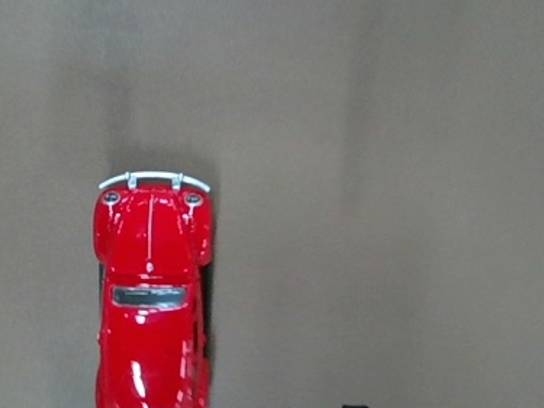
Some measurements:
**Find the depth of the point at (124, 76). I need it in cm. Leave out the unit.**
21.5

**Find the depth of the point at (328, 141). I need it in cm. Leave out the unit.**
23.0

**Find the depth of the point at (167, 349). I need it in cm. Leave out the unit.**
20.3

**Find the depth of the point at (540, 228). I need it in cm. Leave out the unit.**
24.8

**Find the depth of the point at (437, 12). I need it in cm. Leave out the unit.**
22.8

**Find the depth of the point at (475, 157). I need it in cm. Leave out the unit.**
23.9

